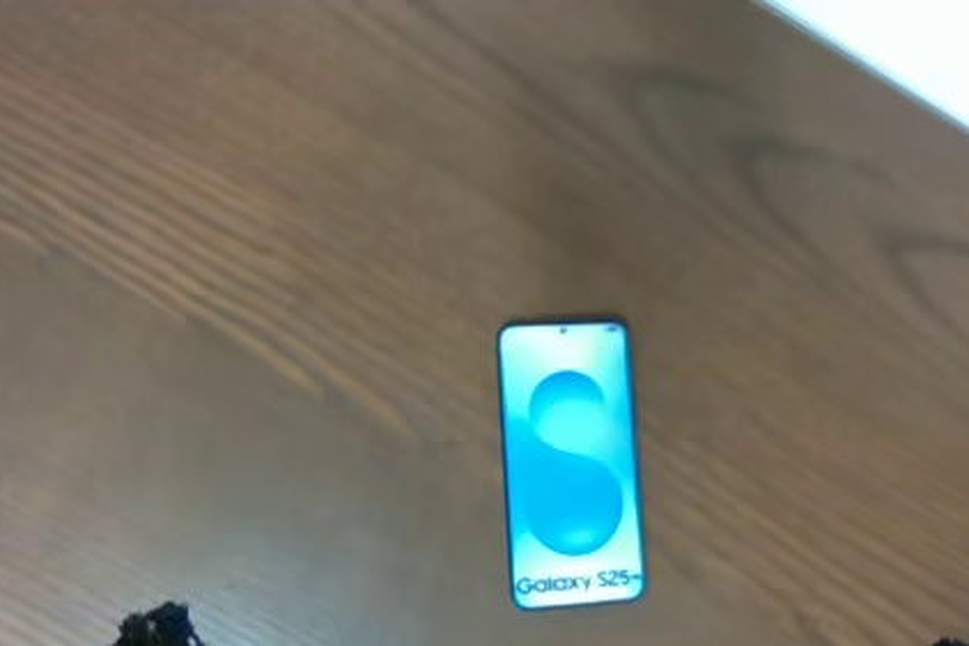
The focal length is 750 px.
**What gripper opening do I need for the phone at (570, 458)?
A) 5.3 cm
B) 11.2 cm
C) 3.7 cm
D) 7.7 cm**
D) 7.7 cm

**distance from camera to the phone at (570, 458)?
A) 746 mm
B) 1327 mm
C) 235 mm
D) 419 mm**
D) 419 mm

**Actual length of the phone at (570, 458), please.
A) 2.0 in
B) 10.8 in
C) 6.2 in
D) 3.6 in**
C) 6.2 in

